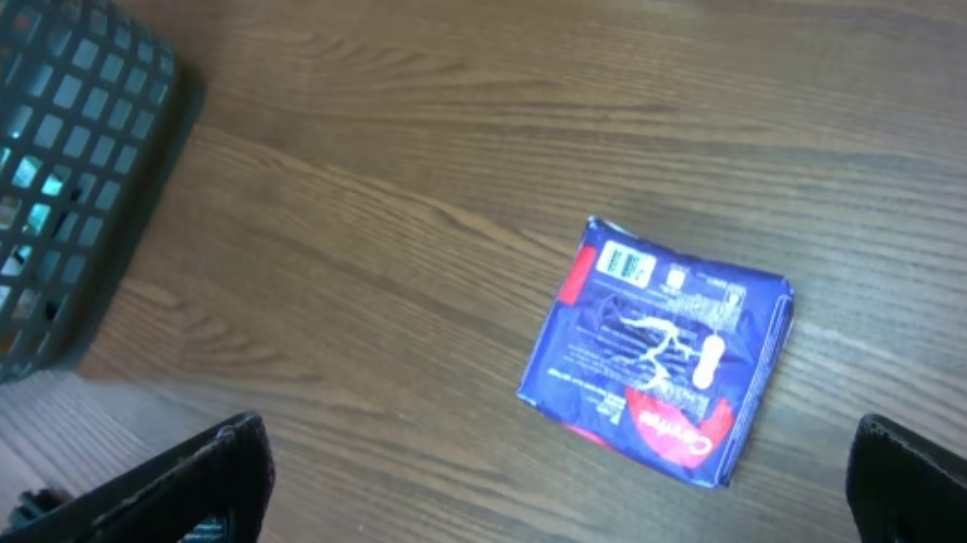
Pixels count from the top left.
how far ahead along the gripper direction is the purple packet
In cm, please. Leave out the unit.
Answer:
20.9
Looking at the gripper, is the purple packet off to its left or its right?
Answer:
right
